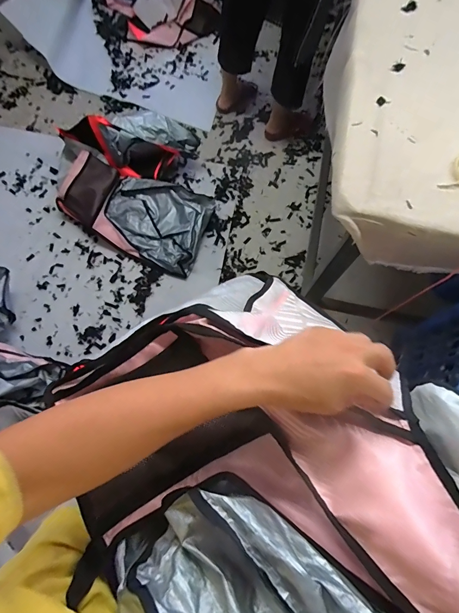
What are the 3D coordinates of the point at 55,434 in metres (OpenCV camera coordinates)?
(-0.150, 0.110, 0.296)

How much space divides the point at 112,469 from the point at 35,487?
62 millimetres

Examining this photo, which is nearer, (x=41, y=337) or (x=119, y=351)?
(x=119, y=351)

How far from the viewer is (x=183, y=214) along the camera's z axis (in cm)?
124.4

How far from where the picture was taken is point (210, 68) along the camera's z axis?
1.591 m

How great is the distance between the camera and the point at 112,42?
1.583 metres

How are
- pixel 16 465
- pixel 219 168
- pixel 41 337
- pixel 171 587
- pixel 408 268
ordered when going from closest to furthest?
pixel 16 465 → pixel 171 587 → pixel 408 268 → pixel 41 337 → pixel 219 168

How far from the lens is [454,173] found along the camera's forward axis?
52.6 centimetres

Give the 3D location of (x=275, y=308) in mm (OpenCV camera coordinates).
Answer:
(73, 3, 549)

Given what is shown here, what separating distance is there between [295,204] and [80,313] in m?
0.901

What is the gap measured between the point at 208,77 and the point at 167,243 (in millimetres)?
907

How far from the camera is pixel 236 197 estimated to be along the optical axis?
1368mm

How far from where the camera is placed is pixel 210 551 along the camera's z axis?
34.5cm

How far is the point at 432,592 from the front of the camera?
1.015 ft

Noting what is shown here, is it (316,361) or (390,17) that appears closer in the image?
(316,361)

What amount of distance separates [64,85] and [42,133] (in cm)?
25.2

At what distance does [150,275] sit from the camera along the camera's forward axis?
1.237 m

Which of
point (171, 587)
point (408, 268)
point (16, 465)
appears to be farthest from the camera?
point (408, 268)

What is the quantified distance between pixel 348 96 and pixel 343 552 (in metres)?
0.667

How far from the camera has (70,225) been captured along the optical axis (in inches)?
50.71

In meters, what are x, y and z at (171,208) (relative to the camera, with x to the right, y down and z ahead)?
(-0.214, -0.357, 1.257)

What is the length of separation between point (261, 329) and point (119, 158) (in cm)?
108.6
